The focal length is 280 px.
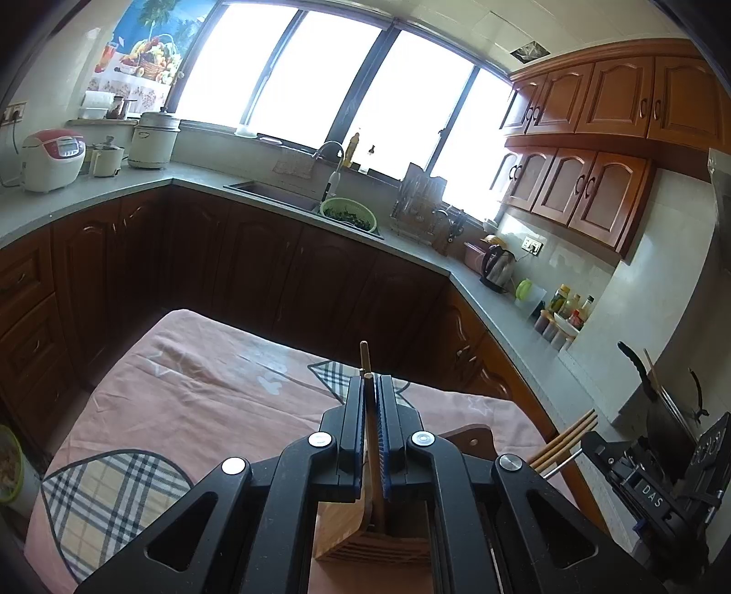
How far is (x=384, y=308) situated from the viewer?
1394 mm

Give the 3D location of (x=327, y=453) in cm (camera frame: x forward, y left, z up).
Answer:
(7.5, 1.1, -4.0)

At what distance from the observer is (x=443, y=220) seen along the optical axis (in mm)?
1645

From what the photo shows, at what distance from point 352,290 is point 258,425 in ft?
3.484

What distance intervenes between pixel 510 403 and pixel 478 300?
22.26 inches

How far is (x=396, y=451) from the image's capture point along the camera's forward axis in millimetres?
78

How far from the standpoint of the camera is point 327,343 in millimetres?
1465

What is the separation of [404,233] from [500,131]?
3.147 feet

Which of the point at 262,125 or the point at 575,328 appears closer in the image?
the point at 575,328

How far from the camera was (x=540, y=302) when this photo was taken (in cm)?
125.3

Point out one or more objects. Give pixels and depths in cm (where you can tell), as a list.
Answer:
- pink cloth (192, 379): 32.1 cm
- slatted wooden holder (366, 538)

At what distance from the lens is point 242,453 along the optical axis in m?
0.270

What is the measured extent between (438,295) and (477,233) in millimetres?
650

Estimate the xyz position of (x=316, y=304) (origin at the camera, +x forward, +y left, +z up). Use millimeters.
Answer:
(1362, 239, 42)

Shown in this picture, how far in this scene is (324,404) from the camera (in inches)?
15.37

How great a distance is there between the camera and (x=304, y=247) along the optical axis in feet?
4.042

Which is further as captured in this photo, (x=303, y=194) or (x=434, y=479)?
(x=303, y=194)

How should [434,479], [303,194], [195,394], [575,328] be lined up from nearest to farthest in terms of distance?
[434,479]
[195,394]
[575,328]
[303,194]
